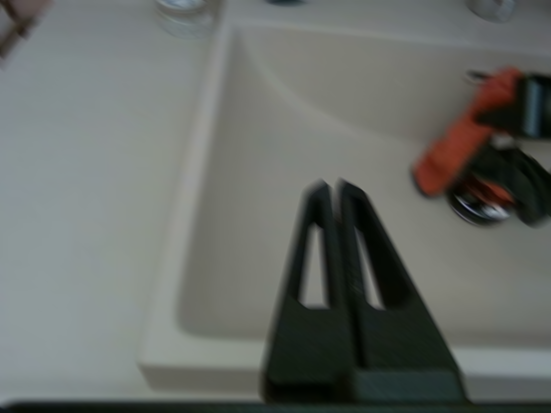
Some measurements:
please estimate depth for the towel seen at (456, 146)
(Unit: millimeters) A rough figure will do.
approximately 364 millimeters

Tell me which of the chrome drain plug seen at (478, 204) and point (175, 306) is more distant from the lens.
the chrome drain plug seen at (478, 204)

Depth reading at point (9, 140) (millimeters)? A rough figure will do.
approximately 355 millimeters

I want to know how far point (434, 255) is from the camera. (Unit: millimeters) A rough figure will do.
approximately 382 millimeters

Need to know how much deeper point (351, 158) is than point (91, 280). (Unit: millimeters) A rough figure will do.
approximately 151 millimeters

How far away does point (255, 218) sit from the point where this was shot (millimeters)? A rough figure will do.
approximately 345 millimeters

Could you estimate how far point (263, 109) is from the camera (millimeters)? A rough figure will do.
approximately 408 millimeters

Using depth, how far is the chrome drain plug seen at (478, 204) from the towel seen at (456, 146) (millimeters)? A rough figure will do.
approximately 84 millimeters

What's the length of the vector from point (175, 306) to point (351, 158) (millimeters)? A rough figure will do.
approximately 295 millimeters

